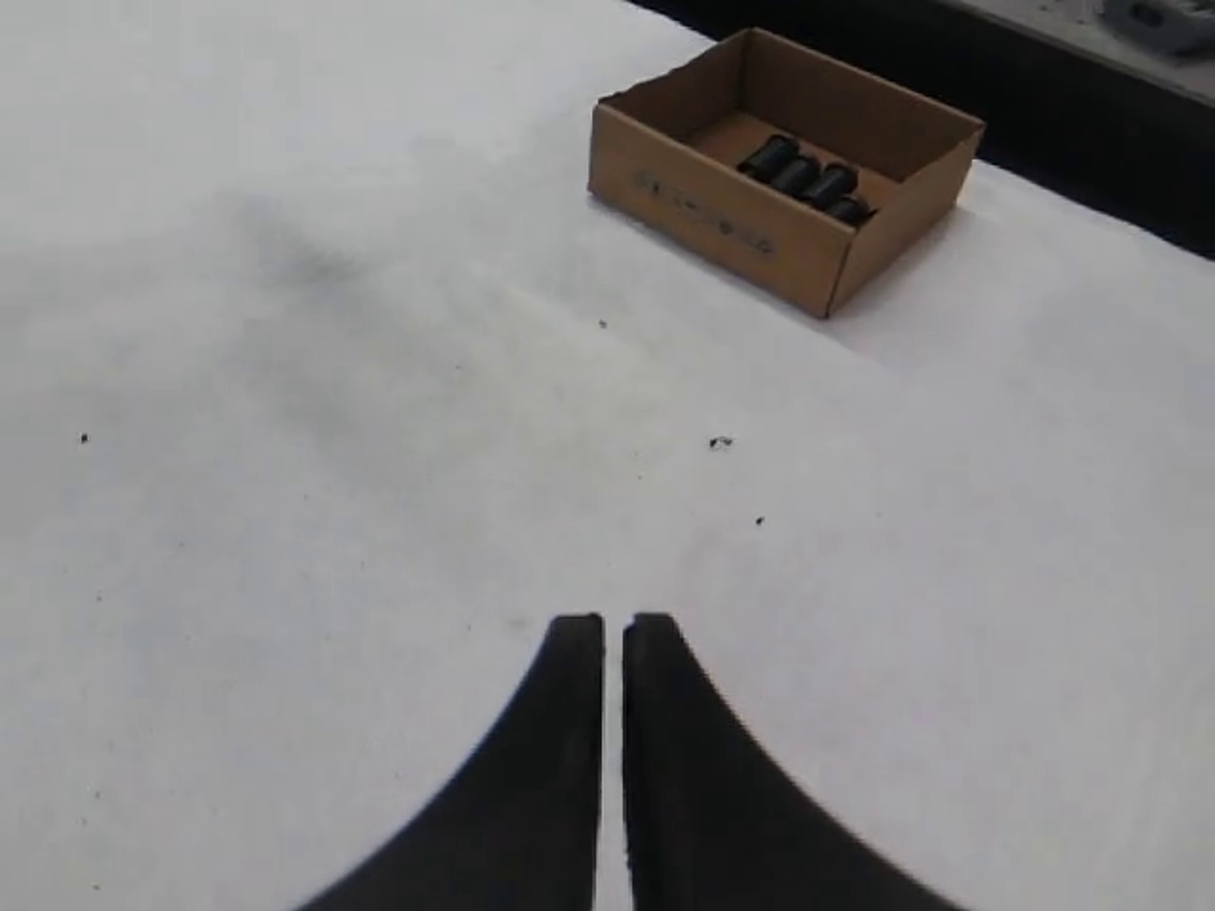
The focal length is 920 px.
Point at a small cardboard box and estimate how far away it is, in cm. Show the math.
Location: (707, 205)
Endpoints: (605, 96), (929, 231)
Apparent size = √((929 - 605)² + (231 - 96)²) = 351 px
Actual size ≈ 18.9 cm
Distance from the camera = focal length × actual size / apparent size = 920 × 18.9 / 351 = 49.5 cm
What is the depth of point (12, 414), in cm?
36.2
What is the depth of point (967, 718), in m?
0.310
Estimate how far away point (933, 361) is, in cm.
43.6
